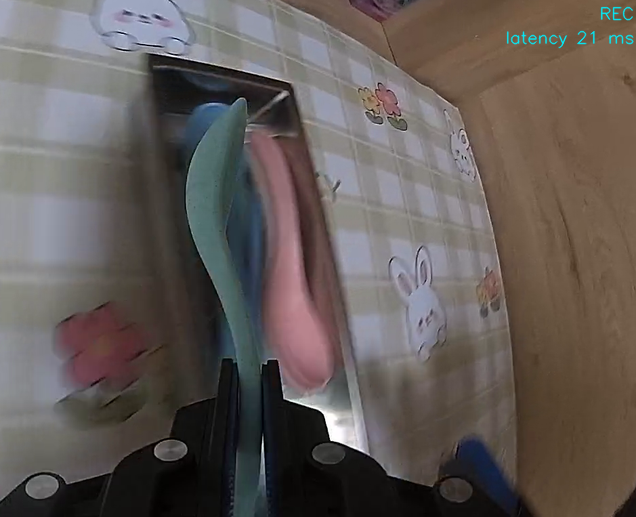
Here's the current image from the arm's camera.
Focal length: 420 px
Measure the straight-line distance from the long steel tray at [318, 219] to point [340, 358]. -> Around 7.5cm.
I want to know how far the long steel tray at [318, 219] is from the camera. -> Around 22.6cm.
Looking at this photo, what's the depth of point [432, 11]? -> Around 45.9cm.
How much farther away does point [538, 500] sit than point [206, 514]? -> Around 39.0cm.
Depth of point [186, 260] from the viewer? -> Around 16.5cm.
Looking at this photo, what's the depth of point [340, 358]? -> Around 21.9cm.
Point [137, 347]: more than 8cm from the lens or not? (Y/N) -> Y.
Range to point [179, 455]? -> Around 7.2cm.
